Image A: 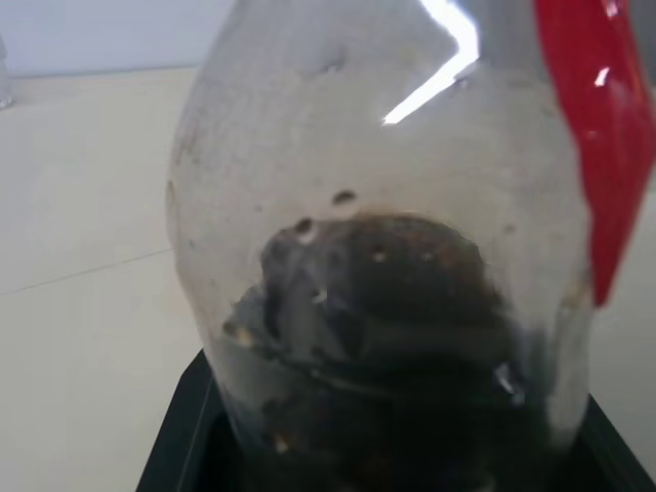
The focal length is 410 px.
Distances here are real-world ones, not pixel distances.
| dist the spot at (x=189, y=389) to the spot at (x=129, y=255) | 169 mm |
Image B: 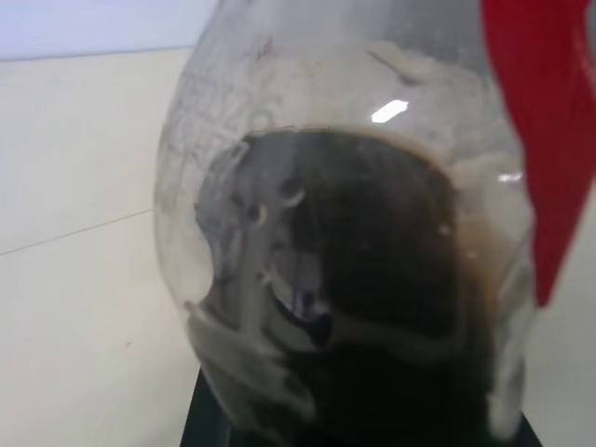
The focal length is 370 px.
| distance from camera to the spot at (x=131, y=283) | 179 mm |
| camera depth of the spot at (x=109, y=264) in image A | 209 mm |
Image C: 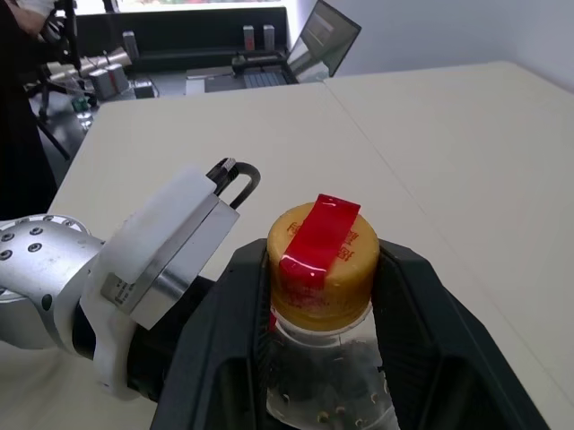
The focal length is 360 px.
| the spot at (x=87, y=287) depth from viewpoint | 109 mm |
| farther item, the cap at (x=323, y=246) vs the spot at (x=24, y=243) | the spot at (x=24, y=243) |
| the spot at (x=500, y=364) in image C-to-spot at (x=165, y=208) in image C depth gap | 45 mm |
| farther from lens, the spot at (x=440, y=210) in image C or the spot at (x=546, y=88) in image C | the spot at (x=546, y=88) in image C |
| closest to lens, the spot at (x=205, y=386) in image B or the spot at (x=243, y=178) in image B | the spot at (x=205, y=386) in image B |
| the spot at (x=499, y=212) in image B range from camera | 174 mm |
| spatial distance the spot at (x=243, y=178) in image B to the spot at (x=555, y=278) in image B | 169 mm |
